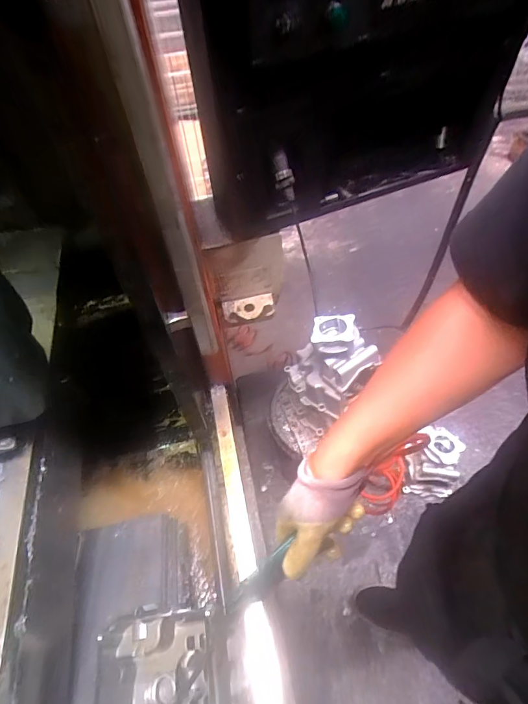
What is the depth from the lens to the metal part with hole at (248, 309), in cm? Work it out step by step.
Edges: (222, 314), (275, 303)
Real size across the line of sight ≈ 11.7 cm
Apparent size = sqrt((275 - 222)^2 + (314 - 303)^2) = 54 px
Focal length ≈ 400 px
Depth = focal length * real size / apparent size = 400 * 11.7 / 54 = 86.7 cm
